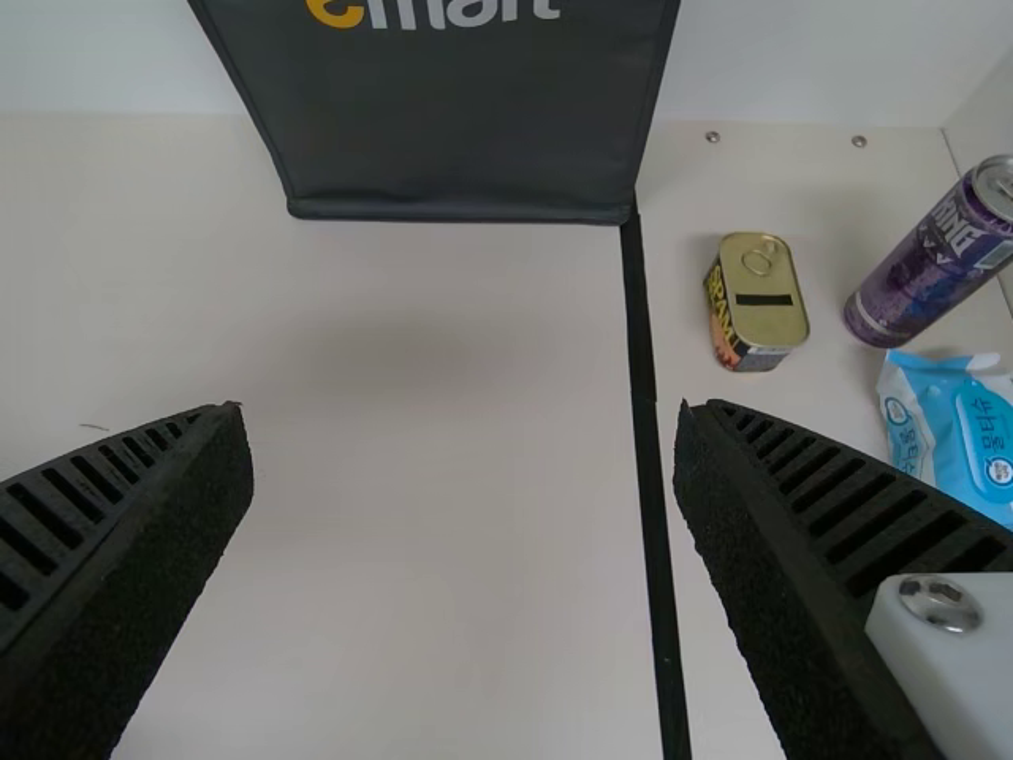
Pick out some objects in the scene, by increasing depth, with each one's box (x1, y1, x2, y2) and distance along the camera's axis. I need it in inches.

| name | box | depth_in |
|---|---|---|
| purple beverage can | [844, 155, 1013, 348] | 14.9 |
| blue wet wipes pack | [877, 350, 1013, 529] | 16.2 |
| black emart bag | [190, 0, 679, 223] | 17.3 |
| gold rectangular tin can | [704, 233, 810, 372] | 17.7 |

